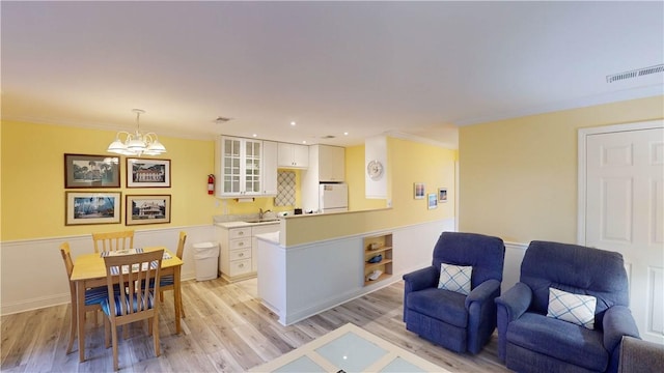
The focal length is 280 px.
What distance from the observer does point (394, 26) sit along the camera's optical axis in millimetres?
1531

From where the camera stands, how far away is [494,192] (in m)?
3.53

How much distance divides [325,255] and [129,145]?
99.7 inches

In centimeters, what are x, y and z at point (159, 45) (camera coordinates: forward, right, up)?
(172, -106, 87)

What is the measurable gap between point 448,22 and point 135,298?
339 centimetres

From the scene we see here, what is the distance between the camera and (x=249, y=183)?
16.7 ft

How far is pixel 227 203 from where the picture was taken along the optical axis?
17.0 ft

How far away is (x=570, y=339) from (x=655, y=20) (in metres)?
2.12

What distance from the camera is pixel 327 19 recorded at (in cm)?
146

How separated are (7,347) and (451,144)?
675cm

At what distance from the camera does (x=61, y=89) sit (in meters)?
2.49

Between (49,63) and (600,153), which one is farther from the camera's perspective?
(600,153)

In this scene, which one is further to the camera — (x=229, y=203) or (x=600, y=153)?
(x=229, y=203)

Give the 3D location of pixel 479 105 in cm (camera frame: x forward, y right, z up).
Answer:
(304, 161, 89)

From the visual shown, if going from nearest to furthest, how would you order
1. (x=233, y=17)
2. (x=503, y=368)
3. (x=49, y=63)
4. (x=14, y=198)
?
(x=233, y=17) → (x=49, y=63) → (x=503, y=368) → (x=14, y=198)

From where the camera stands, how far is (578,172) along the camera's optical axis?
2918 mm

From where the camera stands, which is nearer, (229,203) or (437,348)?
(437,348)

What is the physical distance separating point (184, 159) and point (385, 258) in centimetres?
376

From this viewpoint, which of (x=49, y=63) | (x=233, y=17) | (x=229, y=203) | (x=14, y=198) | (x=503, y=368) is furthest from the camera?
(x=229, y=203)

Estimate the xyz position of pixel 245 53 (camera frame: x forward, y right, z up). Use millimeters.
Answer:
(1832, -569, 876)

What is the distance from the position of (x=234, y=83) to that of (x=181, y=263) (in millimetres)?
1975

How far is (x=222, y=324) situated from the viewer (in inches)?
125

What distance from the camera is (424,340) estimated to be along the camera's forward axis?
9.34 feet
